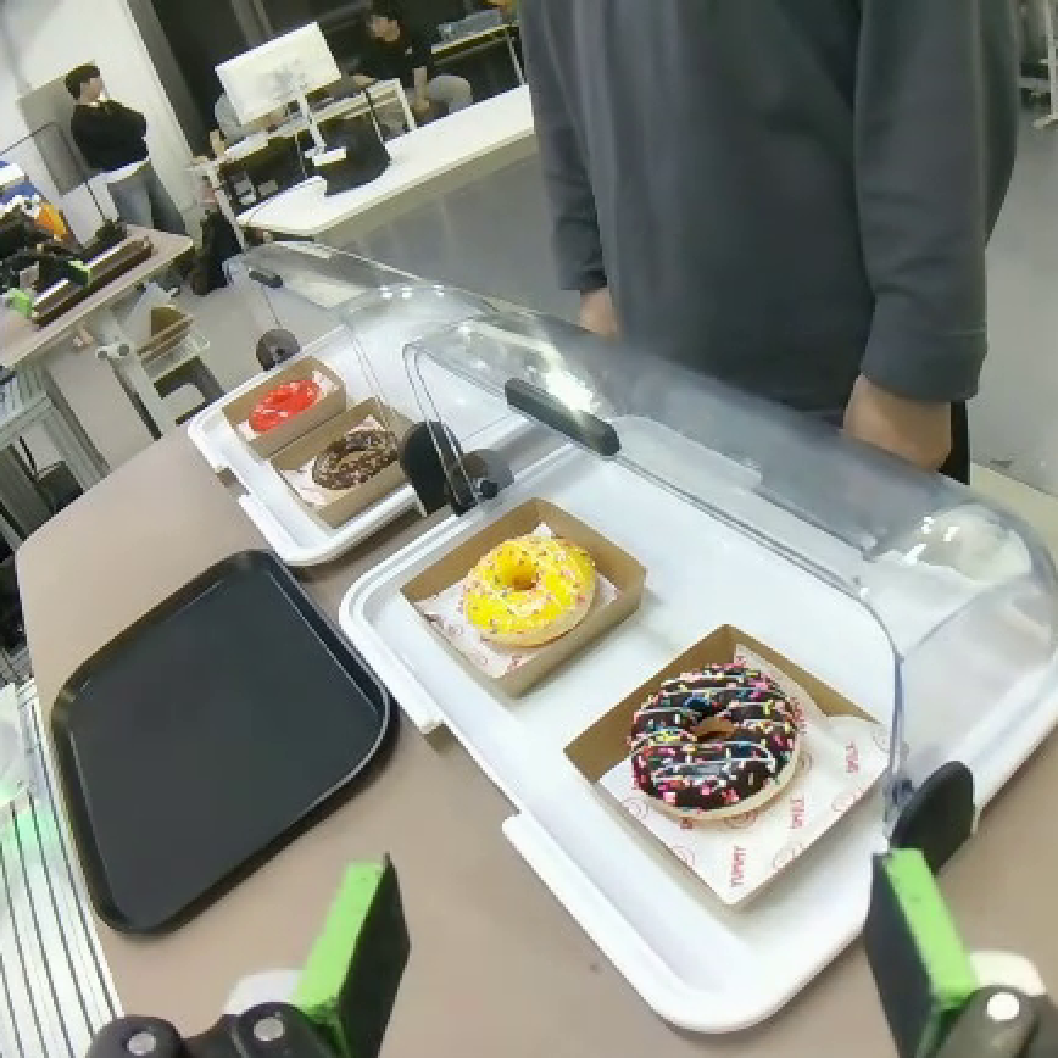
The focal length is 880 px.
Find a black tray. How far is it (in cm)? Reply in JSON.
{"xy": [227, 717], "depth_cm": 63.6}
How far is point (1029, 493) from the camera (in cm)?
171.4
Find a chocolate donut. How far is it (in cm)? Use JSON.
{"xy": [715, 737], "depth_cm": 45.6}
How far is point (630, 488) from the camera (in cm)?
69.4
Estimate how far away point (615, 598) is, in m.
0.587
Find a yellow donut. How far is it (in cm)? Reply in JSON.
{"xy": [532, 586], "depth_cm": 60.3}
